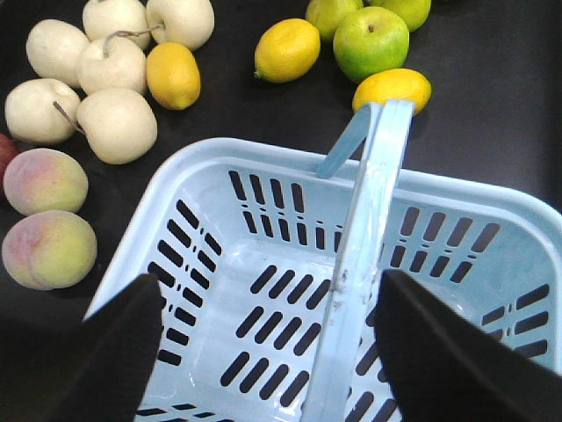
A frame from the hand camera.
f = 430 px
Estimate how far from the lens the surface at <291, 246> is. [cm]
roughly 42.0 centimeters
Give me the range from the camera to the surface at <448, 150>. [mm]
roughly 457 millimeters
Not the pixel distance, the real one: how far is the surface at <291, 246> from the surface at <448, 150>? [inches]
roughly 7.7 inches
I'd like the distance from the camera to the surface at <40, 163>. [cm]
roughly 44.5 centimeters
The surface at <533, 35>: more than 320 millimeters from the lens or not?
yes
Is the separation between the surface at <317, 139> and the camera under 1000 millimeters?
yes
